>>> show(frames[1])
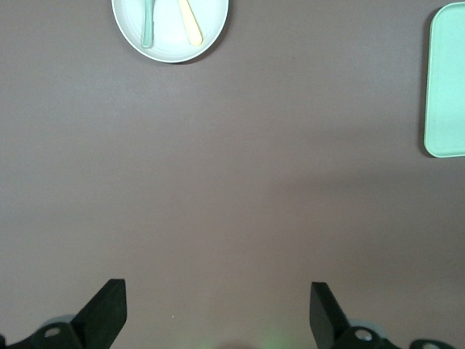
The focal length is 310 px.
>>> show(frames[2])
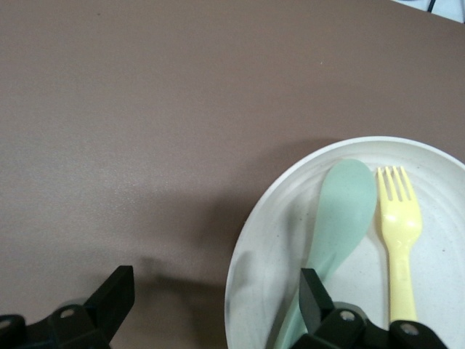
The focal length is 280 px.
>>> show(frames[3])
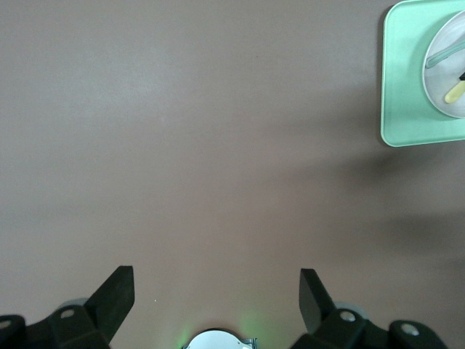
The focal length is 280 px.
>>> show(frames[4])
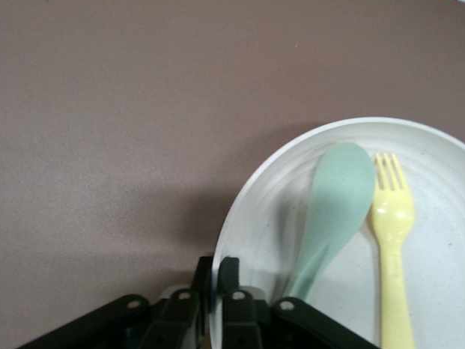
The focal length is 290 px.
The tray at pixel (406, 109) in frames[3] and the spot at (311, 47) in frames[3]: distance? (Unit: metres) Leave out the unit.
0.229
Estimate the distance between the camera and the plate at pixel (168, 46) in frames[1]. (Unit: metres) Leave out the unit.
0.569
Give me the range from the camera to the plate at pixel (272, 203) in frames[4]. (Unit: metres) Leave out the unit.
0.172
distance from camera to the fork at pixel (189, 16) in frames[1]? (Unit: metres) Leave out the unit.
0.550
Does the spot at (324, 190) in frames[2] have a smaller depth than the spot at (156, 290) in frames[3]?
yes
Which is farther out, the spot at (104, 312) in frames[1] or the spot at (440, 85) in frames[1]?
spot at (440, 85) in frames[1]
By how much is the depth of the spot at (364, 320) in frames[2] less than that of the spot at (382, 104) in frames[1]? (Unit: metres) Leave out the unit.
0.474
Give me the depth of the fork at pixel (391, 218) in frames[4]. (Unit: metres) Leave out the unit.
0.177
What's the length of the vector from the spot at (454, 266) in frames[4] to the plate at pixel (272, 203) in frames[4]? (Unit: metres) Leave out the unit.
0.125
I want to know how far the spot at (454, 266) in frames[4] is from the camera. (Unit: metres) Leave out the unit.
0.181
